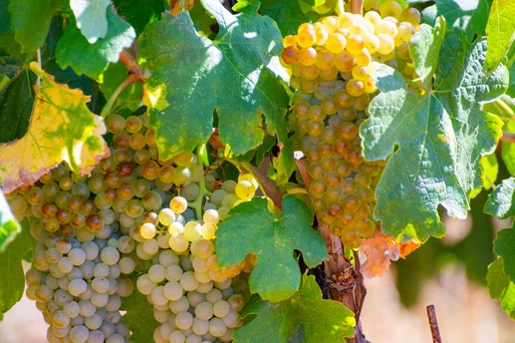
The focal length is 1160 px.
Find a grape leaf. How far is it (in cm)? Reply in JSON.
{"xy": [431, 138], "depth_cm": 83.1}
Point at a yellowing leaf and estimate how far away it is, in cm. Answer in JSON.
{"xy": [53, 136], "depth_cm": 80.9}
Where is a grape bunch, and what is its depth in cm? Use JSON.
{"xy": [127, 244], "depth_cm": 85.7}
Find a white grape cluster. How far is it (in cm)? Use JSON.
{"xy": [84, 304], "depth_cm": 84.8}
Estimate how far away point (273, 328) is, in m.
0.85
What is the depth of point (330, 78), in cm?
82.9
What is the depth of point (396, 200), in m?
0.81
